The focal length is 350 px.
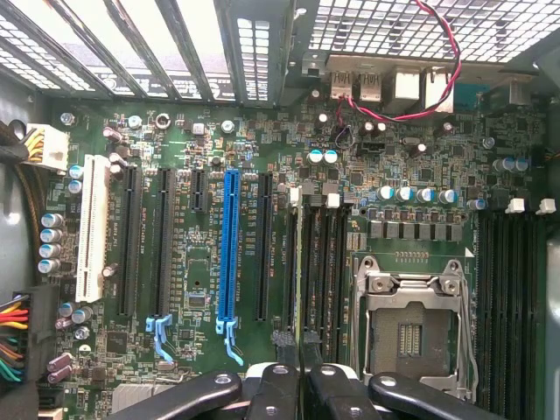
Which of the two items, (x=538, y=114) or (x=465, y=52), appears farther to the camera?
(x=538, y=114)

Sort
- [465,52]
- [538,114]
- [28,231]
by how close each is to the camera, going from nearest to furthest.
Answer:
[465,52], [28,231], [538,114]

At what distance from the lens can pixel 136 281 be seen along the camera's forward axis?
212 millimetres

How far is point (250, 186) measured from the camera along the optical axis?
219mm

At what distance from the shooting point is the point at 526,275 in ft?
0.73

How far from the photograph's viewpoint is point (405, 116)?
0.655ft

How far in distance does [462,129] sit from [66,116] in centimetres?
25.5

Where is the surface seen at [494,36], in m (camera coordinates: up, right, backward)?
(0.086, 0.104, -0.164)

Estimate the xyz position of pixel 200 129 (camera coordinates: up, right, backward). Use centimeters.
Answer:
(5.4, -4.9, -21.7)

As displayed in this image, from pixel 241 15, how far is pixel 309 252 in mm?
137

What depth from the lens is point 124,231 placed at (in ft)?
0.68

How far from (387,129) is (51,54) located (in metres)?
0.19

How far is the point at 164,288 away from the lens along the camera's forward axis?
20.7 centimetres

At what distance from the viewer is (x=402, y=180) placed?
0.22 m

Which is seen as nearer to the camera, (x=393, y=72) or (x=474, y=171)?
(x=393, y=72)

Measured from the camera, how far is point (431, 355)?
0.22 m

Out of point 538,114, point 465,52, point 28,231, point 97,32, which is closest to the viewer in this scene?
point 97,32

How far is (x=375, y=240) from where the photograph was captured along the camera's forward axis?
0.22 m

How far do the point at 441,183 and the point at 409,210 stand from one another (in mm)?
28

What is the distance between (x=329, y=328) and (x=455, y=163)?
13.5cm

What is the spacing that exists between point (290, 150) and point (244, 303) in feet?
0.33

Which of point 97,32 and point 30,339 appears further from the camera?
point 30,339

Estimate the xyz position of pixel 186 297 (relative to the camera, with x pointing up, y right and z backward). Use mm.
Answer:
(-52, -58, -214)
